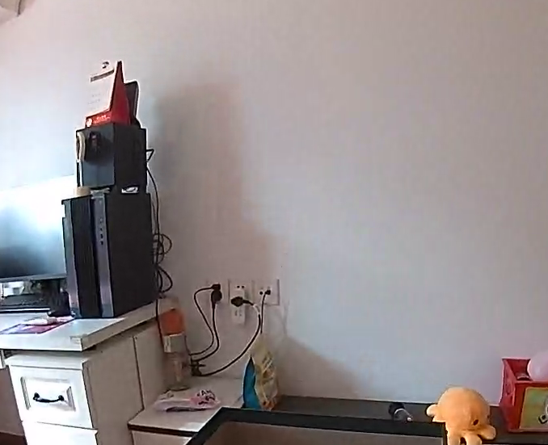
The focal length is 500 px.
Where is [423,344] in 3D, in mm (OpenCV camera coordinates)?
(473, 375, 1486)

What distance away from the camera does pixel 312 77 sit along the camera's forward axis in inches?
62.66

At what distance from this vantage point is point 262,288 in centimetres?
162.8

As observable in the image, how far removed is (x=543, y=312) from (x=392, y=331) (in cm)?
49.5

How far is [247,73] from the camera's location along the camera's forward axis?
1651 mm

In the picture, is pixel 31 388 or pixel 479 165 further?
pixel 479 165

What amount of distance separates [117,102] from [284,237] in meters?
0.698

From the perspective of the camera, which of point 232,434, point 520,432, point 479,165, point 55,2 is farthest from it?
point 55,2

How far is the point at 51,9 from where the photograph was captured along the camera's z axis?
1906 millimetres

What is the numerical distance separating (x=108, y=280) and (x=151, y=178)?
0.469 metres

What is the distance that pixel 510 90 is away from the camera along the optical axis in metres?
1.423

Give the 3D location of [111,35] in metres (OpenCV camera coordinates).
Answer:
(-0.637, -0.772, 1.810)

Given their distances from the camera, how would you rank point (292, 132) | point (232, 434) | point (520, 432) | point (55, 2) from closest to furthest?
point (232, 434) < point (520, 432) < point (292, 132) < point (55, 2)

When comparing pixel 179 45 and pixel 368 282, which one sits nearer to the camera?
pixel 368 282

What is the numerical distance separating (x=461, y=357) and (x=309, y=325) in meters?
0.505

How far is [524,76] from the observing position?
1.409 m

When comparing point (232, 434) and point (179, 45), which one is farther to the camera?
point (179, 45)

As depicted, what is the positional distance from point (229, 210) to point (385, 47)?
73.8cm

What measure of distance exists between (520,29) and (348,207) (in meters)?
0.839

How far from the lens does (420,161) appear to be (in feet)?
4.911

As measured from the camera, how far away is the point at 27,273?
67.08 inches

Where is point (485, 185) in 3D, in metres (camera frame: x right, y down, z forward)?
(0.638, -0.140, 1.444)

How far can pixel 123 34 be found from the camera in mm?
1793
